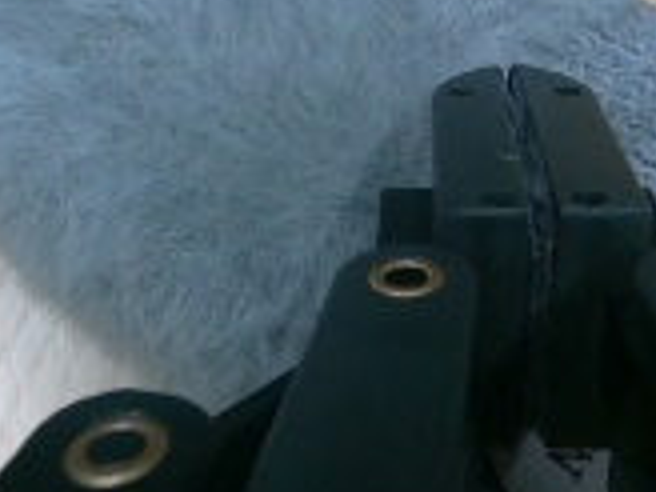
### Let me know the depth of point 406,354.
6.9 cm.

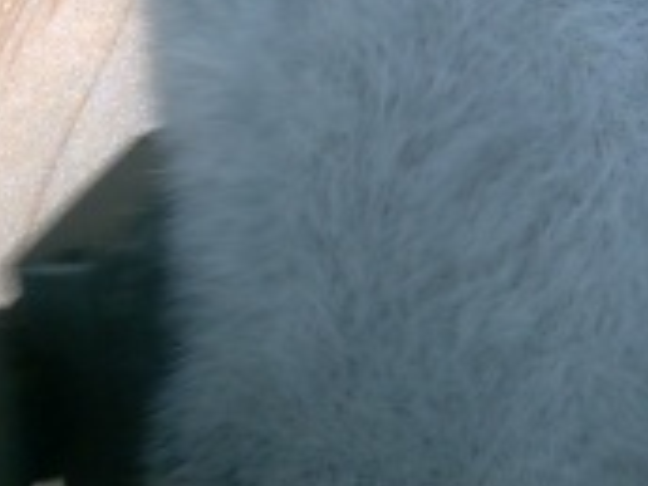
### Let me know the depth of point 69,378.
7.9 cm.

